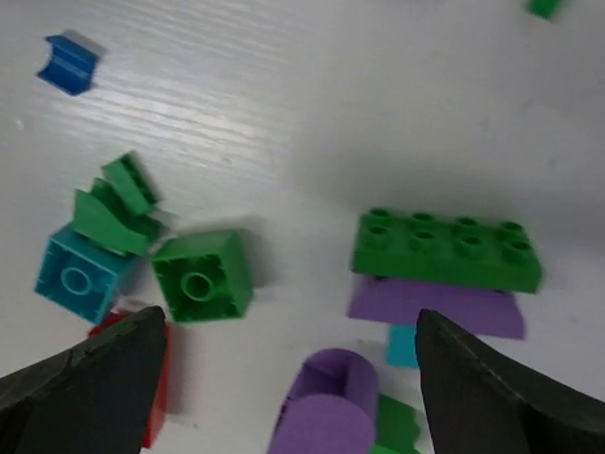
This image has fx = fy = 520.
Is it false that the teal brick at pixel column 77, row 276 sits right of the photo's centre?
Yes
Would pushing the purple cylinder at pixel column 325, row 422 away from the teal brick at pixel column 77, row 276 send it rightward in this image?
Yes
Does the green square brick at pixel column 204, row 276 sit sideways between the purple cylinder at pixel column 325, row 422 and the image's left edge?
Yes
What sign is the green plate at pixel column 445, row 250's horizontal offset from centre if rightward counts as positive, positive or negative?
Positive
